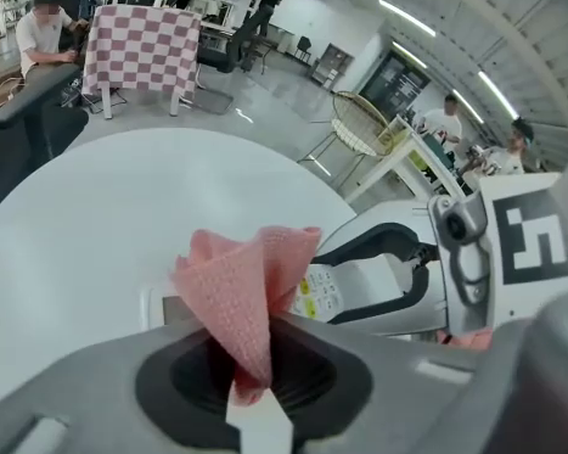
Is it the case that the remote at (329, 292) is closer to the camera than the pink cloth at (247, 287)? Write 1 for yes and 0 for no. 0
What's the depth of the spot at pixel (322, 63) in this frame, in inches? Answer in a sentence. The distance from the camera to the spot at pixel (322, 63) is 151.9 in.
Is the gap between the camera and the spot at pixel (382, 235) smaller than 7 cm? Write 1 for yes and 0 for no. 0
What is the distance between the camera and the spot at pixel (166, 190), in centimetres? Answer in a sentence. The spot at pixel (166, 190) sits 15.0 cm from the camera.
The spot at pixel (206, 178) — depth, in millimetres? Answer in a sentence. The spot at pixel (206, 178) has a depth from the camera of 184 mm.
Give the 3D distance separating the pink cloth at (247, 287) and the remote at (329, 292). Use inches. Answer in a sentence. The straight-line distance between the pink cloth at (247, 287) and the remote at (329, 292) is 4.0 in.
